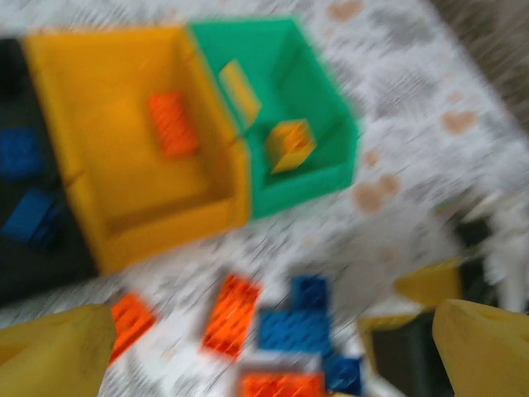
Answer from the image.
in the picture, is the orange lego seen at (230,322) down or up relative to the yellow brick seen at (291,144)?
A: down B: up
A: down
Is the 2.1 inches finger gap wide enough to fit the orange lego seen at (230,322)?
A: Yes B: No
A: Yes
